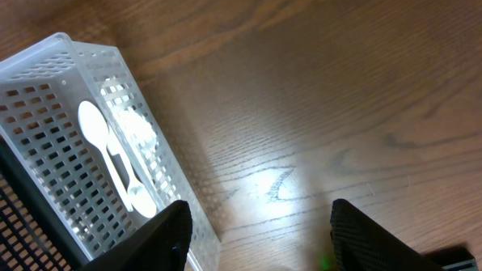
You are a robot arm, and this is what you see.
Query: Is the white spoon at (92, 122) right of the gripper or left of it?
Result: left
Query: How far forward is the white spoon at (92, 122), measured from the fingertips along where the gripper points? Measure in centimetres.
Result: 24.8 centimeters
